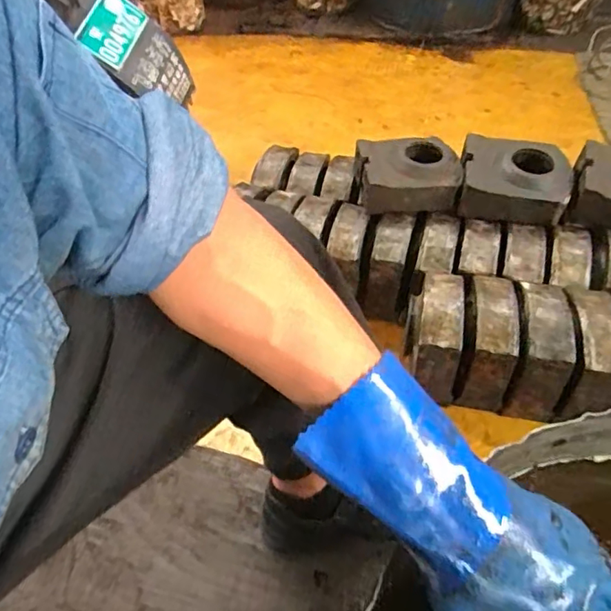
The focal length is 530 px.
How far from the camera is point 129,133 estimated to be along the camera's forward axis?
0.939 feet

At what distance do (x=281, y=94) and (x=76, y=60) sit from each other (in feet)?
5.57

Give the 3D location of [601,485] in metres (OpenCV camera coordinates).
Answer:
(0.262, 0.158, 0.503)

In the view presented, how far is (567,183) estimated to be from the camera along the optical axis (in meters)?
0.97

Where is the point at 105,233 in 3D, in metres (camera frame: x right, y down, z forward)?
(-0.114, -0.041, 0.296)

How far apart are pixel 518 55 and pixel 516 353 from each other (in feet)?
4.91

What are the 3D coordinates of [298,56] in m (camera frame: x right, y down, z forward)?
(-0.027, -0.978, 2.012)

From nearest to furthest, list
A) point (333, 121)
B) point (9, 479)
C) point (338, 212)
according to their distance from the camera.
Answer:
point (9, 479) < point (338, 212) < point (333, 121)

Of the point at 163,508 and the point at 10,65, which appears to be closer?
the point at 10,65

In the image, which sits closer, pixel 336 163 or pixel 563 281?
pixel 563 281

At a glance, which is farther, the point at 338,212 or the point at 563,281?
the point at 338,212

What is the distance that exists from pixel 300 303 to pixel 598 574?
0.758 ft

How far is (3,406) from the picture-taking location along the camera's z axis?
24.2 centimetres

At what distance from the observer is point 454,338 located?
838 mm

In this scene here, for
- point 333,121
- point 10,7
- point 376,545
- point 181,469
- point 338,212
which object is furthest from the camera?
point 333,121

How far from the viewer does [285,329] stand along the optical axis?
1.098 feet

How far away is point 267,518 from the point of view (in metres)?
0.81

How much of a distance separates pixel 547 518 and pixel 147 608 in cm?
59.4

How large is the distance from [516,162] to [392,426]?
82.6 centimetres

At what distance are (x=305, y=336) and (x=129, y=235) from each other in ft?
0.40

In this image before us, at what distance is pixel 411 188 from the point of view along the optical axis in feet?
3.24

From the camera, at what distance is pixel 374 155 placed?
1.03 m

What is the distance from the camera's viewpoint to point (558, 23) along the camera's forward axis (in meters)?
1.98
